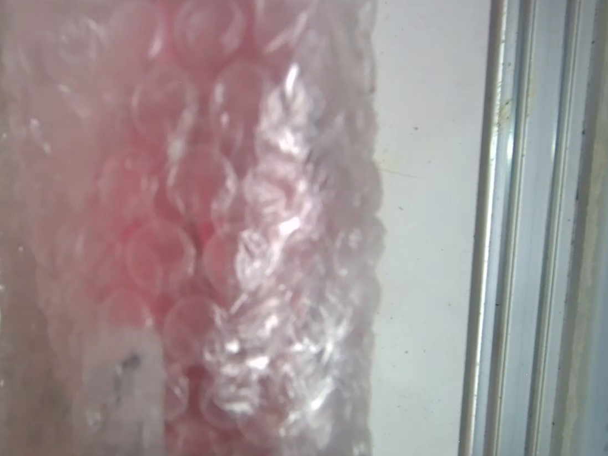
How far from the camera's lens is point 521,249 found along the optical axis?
194mm

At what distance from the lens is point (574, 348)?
0.723 feet

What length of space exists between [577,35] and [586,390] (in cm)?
16.2

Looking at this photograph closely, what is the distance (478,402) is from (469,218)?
7.9 centimetres

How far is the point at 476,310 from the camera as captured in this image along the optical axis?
181 mm

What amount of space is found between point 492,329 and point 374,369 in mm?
65

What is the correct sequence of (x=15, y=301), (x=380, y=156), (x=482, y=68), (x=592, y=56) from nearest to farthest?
(x=15, y=301) → (x=380, y=156) → (x=482, y=68) → (x=592, y=56)

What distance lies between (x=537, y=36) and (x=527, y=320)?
116 mm

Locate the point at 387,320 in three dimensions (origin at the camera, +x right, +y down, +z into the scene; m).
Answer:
(0.030, 0.034, 0.154)

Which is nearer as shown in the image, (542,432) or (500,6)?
(500,6)

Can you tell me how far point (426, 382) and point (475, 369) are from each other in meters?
0.029

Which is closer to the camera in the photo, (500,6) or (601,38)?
(500,6)

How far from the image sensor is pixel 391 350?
0.512ft

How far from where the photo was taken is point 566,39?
198mm

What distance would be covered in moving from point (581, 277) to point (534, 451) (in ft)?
0.272

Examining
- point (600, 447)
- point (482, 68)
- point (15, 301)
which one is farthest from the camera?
point (600, 447)

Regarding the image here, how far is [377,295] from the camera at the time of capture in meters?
0.150

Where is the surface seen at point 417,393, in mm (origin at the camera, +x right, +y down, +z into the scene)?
(44, 64, 166)

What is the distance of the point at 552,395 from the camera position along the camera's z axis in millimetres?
214

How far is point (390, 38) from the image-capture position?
0.146m

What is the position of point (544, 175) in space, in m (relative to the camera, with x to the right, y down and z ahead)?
(0.102, -0.021, 0.198)

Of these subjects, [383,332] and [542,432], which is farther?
[542,432]

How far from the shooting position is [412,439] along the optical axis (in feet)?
0.545
